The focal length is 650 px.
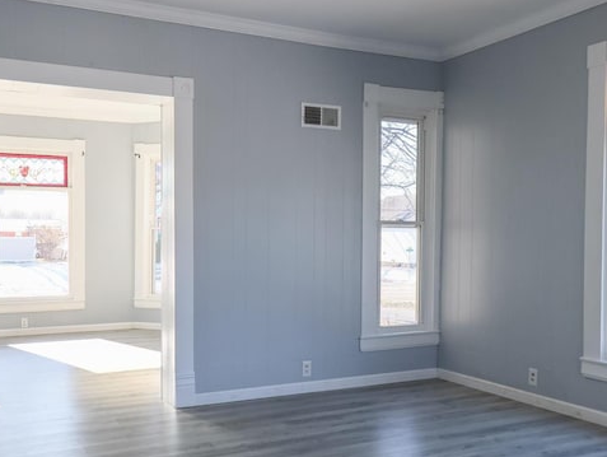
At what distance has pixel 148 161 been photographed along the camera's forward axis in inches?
338

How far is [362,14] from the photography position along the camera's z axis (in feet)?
15.6

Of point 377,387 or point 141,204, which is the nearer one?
point 377,387

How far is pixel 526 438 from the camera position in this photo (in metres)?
3.95

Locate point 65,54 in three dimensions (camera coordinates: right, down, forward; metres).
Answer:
(-1.57, -1.15, 4.38)

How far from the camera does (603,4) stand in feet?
14.0

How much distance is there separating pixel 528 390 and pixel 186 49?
11.6 ft

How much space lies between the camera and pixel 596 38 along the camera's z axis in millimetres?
4318

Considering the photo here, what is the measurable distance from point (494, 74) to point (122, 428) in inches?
150

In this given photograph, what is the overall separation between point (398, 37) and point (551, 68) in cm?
126

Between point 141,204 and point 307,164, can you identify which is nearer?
point 307,164

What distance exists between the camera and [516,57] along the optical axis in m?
4.99

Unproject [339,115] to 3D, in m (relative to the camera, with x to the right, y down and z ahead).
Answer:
(0.29, -0.91, 5.28)

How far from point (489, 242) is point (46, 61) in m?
3.49

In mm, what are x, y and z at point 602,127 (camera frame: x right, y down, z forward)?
(1943, -652, 4239)

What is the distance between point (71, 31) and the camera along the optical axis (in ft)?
14.4

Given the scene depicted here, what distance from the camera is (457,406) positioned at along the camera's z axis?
4.69 meters

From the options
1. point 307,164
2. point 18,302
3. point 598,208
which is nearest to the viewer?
point 598,208

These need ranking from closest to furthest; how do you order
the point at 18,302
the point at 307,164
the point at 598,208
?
1. the point at 598,208
2. the point at 307,164
3. the point at 18,302

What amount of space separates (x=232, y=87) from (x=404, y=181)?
1716mm

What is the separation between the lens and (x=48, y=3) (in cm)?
433

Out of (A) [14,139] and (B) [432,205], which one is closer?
(B) [432,205]

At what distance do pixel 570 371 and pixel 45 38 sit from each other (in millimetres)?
4176
